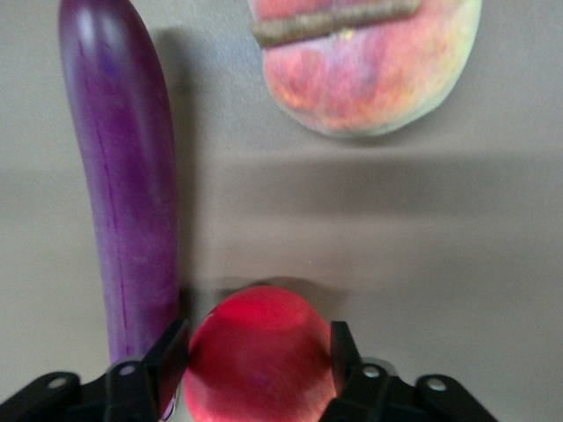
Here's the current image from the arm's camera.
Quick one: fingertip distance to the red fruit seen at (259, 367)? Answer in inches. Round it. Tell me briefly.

The fingertips are 1in from the red fruit seen at (259, 367).

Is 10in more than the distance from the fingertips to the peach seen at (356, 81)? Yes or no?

yes

